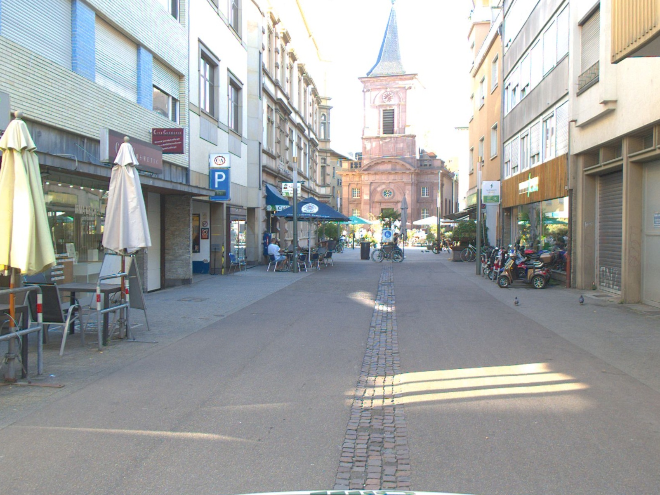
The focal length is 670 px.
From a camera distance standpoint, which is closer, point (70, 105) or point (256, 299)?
point (70, 105)

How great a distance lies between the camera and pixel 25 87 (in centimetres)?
1084

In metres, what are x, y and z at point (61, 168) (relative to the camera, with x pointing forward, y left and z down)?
(10.63, 4.29, -1.20)

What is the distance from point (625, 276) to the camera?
50.6ft

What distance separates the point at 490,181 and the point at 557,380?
2470 centimetres

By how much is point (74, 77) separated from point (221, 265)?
12709 mm

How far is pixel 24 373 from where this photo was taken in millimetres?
7302

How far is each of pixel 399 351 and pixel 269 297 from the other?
7.63m

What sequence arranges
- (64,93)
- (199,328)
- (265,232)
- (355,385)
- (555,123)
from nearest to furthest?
(355,385) → (199,328) → (64,93) → (555,123) → (265,232)

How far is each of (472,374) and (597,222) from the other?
12.7 meters

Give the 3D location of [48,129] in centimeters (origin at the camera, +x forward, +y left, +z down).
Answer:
(1172, 497, -198)

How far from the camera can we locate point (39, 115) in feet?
37.1

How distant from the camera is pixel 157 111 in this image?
59.8 ft

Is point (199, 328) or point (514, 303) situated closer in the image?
point (199, 328)

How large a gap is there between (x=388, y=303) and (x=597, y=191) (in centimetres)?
695

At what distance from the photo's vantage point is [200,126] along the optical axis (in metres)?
21.4

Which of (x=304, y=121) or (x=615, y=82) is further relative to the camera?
(x=304, y=121)

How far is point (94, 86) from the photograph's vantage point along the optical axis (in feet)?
44.0

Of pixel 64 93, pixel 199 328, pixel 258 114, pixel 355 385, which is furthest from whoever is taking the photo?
pixel 258 114

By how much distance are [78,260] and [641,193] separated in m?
12.8

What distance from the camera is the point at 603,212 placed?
61.2 feet

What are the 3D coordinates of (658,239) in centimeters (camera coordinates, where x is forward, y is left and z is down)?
(1456, -717, -17)

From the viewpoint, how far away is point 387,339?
34.8 feet
